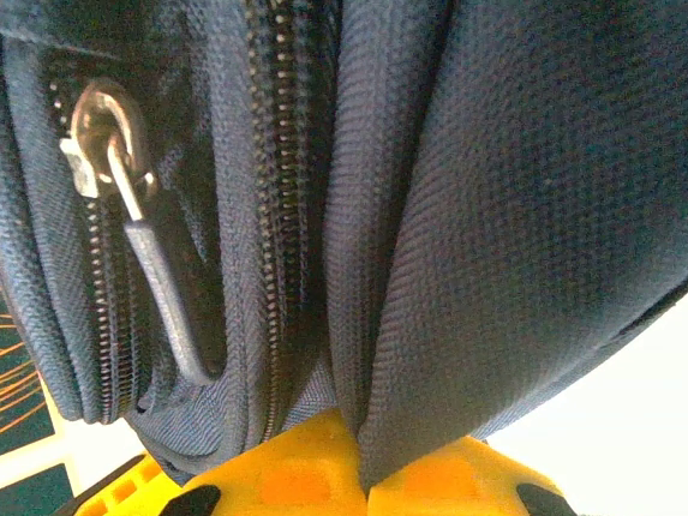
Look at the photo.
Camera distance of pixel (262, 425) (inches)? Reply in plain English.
Measured from the camera, pixel (262, 425) is 3.7 in away.
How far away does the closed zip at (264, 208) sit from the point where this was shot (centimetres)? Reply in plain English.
Seen from the camera, the closed zip at (264, 208) lies at a depth of 6.9 cm.
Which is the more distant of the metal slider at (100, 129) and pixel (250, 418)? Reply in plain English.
Depth comparison of the metal slider at (100, 129) and pixel (250, 418): the farther is pixel (250, 418).
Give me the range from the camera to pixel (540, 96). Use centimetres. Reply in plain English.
Pixel (540, 96) sits 4.9 cm from the camera.
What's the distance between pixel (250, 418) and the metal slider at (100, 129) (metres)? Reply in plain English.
The Euclidean distance from pixel (250, 418) to the metal slider at (100, 129) measures 0.058 m.
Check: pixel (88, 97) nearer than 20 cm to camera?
Yes.
